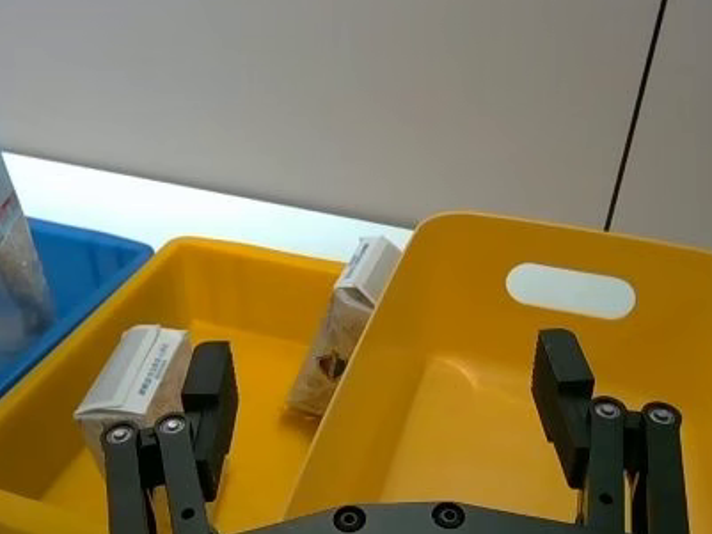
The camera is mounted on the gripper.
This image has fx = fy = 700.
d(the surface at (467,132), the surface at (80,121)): 0.390m
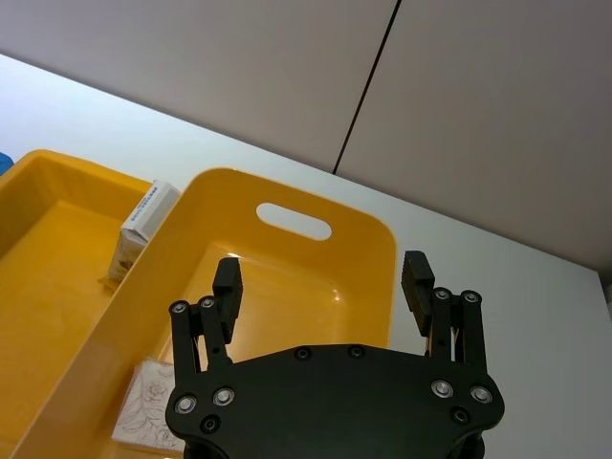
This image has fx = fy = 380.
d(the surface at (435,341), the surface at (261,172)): 0.454m
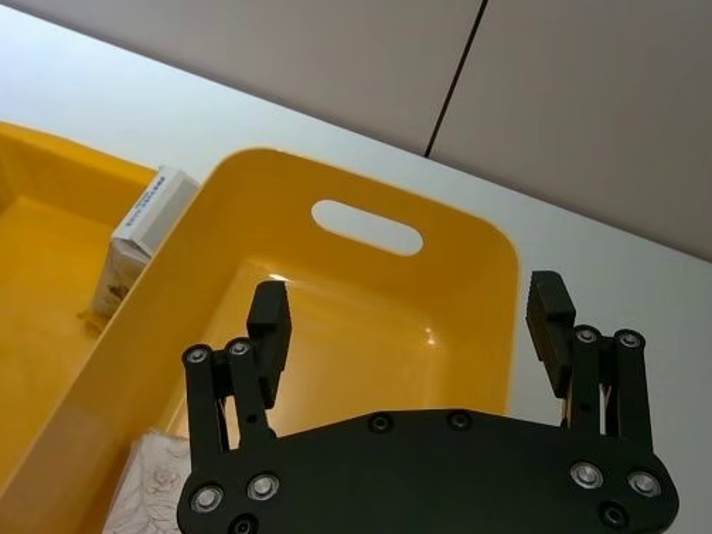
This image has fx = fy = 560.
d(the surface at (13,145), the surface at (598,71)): 0.458m
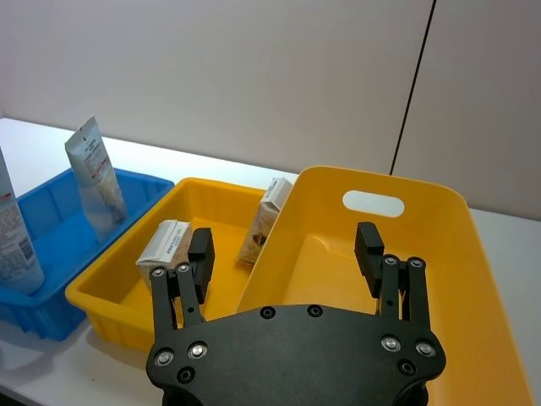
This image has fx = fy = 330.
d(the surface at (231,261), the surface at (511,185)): 0.485m
